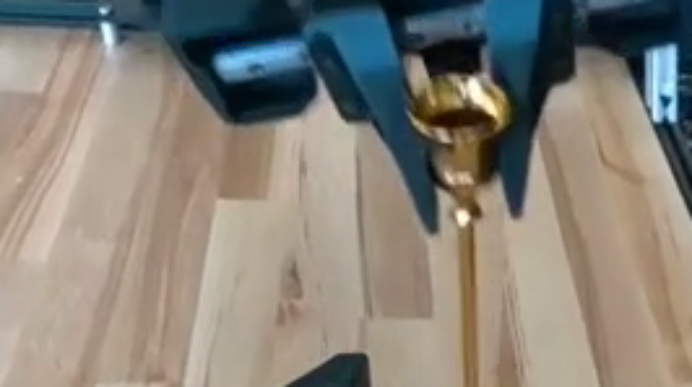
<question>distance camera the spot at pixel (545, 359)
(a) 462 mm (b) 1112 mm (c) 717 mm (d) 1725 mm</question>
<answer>a</answer>
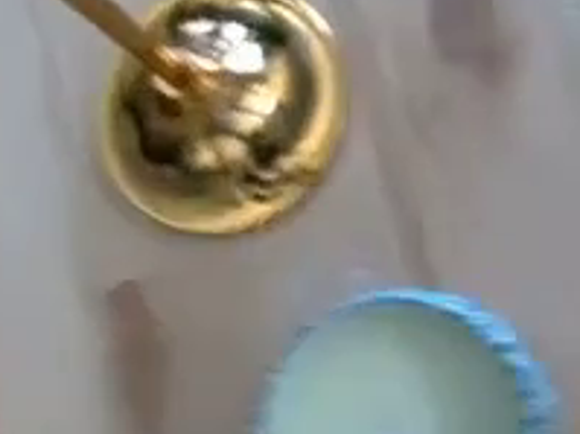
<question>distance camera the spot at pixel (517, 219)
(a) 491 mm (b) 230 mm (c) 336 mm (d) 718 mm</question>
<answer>b</answer>
